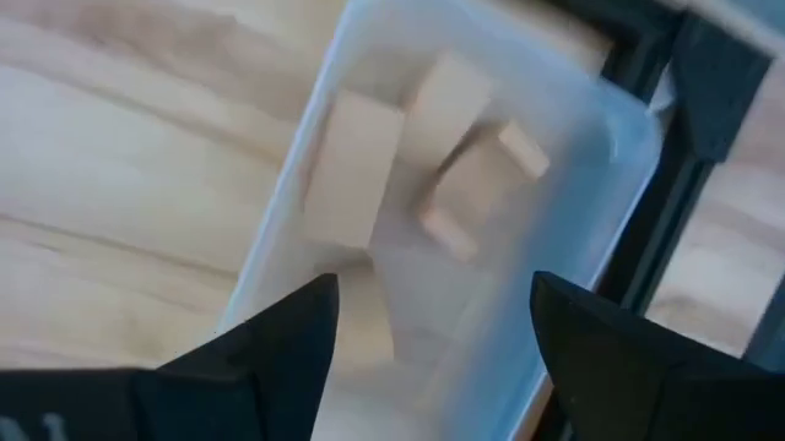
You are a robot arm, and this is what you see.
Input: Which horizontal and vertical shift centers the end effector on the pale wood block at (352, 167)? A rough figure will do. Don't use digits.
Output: twenty-eight millimetres to the left; twenty-one millimetres up
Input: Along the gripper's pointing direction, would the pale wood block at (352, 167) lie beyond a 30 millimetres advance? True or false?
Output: true
